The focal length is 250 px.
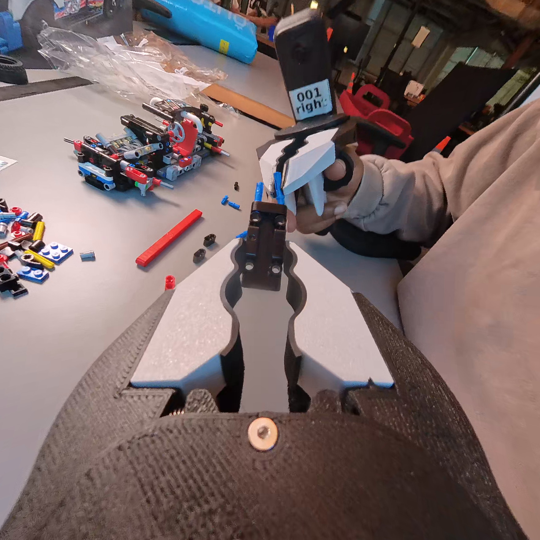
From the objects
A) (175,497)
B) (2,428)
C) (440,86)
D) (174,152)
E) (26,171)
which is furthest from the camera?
(440,86)

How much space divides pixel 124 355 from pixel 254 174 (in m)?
0.39

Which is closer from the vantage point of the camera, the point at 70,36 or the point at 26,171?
the point at 26,171

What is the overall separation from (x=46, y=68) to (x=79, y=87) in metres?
0.07

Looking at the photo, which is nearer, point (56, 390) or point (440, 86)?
point (56, 390)

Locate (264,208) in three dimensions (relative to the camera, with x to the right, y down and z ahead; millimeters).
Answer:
(-4, -38, 152)

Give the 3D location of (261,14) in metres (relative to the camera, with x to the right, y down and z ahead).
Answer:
(-0.118, -3.474, 3.268)

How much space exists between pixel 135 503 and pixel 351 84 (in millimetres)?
5841

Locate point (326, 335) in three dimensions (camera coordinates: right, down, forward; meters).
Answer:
(0.017, 0.020, 0.078)

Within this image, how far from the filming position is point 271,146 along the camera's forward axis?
9.06 inches

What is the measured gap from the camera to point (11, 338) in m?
0.15

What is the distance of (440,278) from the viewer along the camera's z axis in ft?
0.88

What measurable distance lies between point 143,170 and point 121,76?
242 mm

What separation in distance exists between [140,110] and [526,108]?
0.55 metres

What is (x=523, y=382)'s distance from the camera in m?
0.18

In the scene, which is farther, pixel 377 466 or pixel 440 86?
pixel 440 86

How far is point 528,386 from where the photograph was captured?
0.573 feet

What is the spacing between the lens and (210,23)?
813 mm

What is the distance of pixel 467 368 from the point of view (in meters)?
0.21

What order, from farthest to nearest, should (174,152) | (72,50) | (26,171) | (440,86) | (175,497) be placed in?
(440,86)
(72,50)
(174,152)
(26,171)
(175,497)

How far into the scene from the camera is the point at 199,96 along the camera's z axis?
53.5cm

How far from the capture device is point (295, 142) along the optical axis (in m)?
0.22

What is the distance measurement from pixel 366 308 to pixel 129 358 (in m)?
0.08
